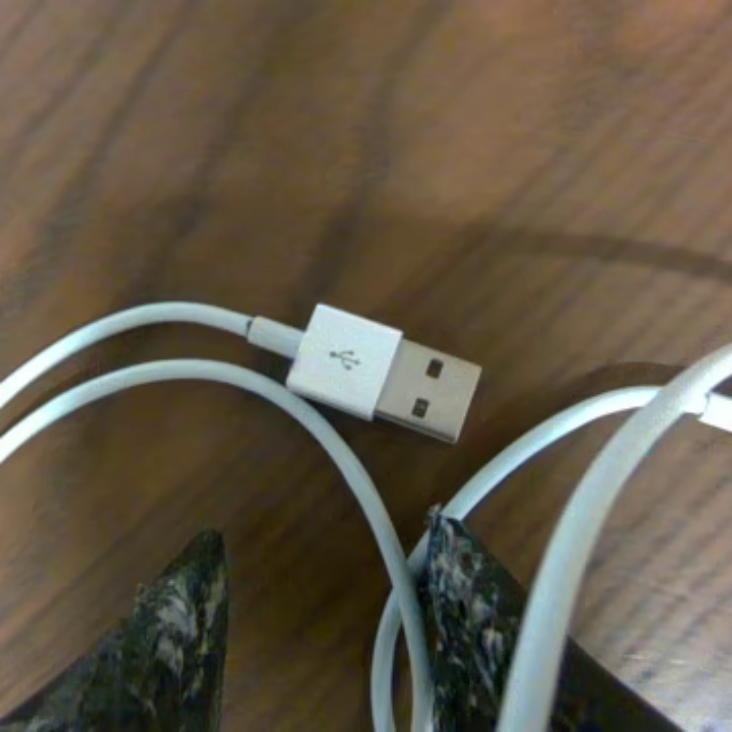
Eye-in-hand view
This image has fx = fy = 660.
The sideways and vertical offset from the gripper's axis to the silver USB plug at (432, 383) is 0.6 inches to the right and 1.1 inches up.
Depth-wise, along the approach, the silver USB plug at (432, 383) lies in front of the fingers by 0.5 inches.
